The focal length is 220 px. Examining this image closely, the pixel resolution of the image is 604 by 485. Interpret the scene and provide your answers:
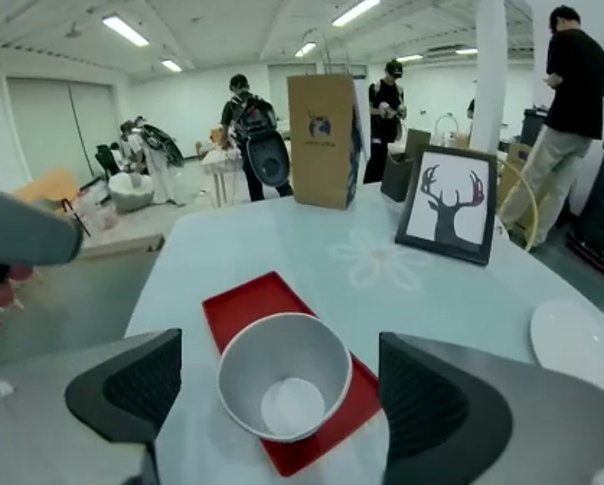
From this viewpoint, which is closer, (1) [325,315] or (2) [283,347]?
(2) [283,347]

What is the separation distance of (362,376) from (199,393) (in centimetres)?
14.7

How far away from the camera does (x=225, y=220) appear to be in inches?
17.93

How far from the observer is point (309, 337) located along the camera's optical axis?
0.466ft

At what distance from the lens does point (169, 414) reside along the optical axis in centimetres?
14.3

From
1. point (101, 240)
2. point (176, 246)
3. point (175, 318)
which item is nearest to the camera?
point (175, 318)

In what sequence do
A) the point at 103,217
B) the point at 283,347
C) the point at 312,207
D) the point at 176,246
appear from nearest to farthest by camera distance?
the point at 283,347 → the point at 176,246 → the point at 312,207 → the point at 103,217

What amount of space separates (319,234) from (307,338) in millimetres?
261

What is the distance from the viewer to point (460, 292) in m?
0.25

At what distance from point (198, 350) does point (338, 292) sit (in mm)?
176

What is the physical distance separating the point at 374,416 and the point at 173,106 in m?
6.24

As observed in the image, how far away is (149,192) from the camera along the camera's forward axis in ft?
9.43

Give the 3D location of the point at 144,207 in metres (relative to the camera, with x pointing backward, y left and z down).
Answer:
(-2.948, 2.516, -0.551)

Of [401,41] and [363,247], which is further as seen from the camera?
[401,41]

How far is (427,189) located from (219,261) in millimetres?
369

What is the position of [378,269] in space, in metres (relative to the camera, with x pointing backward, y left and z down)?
(-0.305, -0.109, 0.038)

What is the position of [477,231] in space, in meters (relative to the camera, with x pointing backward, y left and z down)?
(-0.298, -0.277, -0.014)

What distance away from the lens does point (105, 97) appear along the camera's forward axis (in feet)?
10.61

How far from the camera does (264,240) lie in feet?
1.24

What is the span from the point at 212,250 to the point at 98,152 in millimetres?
4880

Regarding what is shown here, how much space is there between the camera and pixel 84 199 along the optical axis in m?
2.67

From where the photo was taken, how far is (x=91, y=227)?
8.112ft
